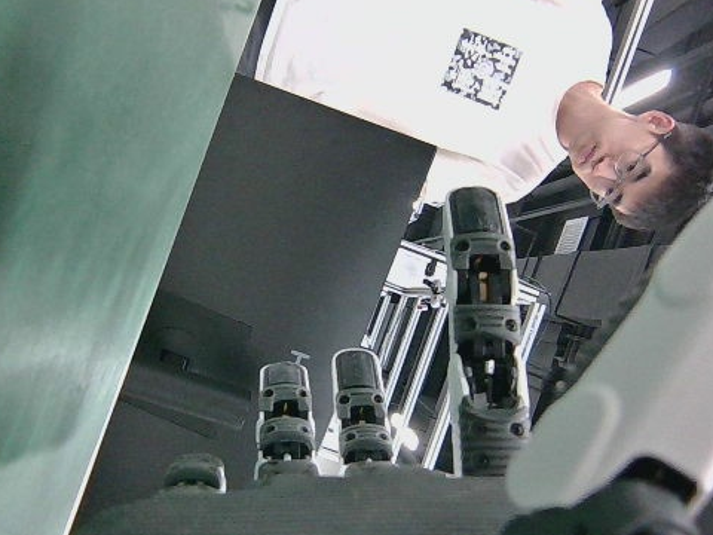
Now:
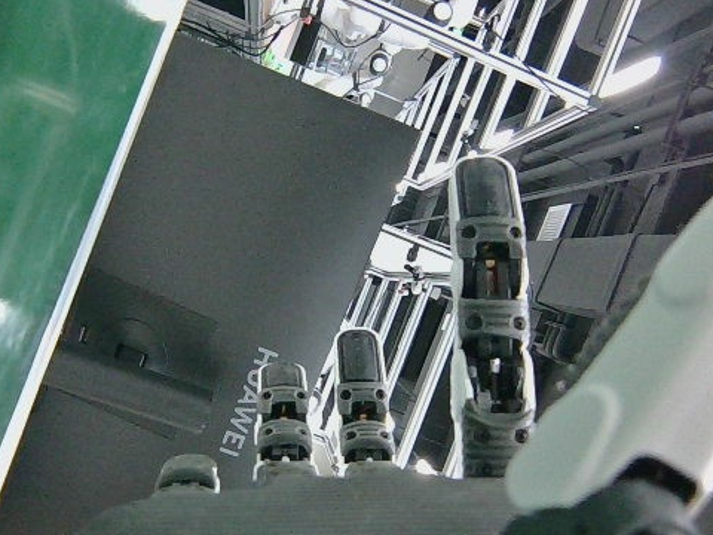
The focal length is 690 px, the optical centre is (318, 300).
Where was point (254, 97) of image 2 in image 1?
[282, 121]
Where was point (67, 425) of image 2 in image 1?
[114, 427]
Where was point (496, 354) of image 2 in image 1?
moved
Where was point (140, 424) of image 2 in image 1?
[181, 424]
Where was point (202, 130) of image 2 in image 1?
[235, 152]
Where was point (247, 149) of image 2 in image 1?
[276, 169]
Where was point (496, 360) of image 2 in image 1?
moved
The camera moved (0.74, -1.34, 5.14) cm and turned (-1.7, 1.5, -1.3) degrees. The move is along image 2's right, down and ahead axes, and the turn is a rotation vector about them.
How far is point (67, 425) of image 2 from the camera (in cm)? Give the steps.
Match in image 1: (114, 427)
Lens distortion: small
Without the rotation = (114, 427) rotated by (1.7, -1.5, 1.3) degrees = (93, 402)
Disparity in x = 93 - 67 = 26 px
Pixels from centre = 93 - 318 = -225 px
Depth = (focal length * move right - pixels from centre * move ahead) / disparity = (690 * 0.74 - (-225) * 5.14) / 26 = (510.6 - (-1156.5)) / 26 = 1667.1 / 26 = 64.1 cm
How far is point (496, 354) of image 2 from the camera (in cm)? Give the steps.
Match in image 1: it moved, so can't triangulate
Estimated depth ≈ 17.4 cm
